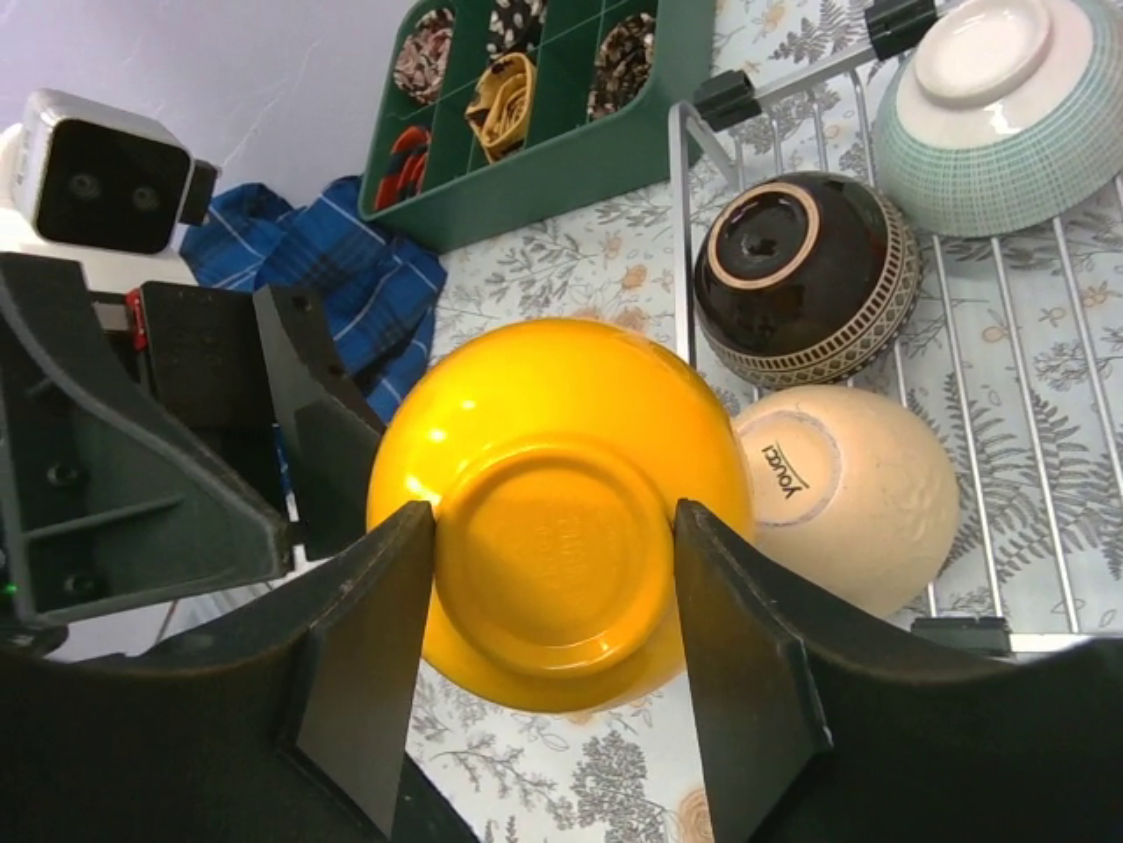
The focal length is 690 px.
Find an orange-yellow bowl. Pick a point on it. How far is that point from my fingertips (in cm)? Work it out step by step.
Where the fingertips would meet: pixel (555, 518), depth ≈ 14.9 cm
Orange-yellow bowl: pixel (555, 439), depth ≈ 14.5 cm
Ahead = object depth - fingertip depth = 14.5 - 14.9 = -0.4 cm
Right of the fingertips ≈ 0.0 cm
Down from the fingertips ≈ -1.7 cm
Total distance = √(ahead² + right² + down²) = √((-0.4)² + 0.0² + (-1.7)²) = 1.7 cm
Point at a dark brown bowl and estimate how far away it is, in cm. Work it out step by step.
Pixel: (809, 262)
Edges: (693, 290), (920, 265)
Size in pixels = √((920 - 693)² + (290 - 265)²) = 228 px
True size ≈ 10.3 cm
Distance from the camera = focal length × true size / size in pixels = 690 × 10.3 / 228 = 31.2 cm
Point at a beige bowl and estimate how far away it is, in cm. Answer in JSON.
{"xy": [855, 492], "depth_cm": 25.8}
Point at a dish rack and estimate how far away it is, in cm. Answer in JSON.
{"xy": [848, 69], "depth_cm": 36.2}
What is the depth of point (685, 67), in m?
0.454
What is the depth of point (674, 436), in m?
0.155
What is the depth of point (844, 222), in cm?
30.2
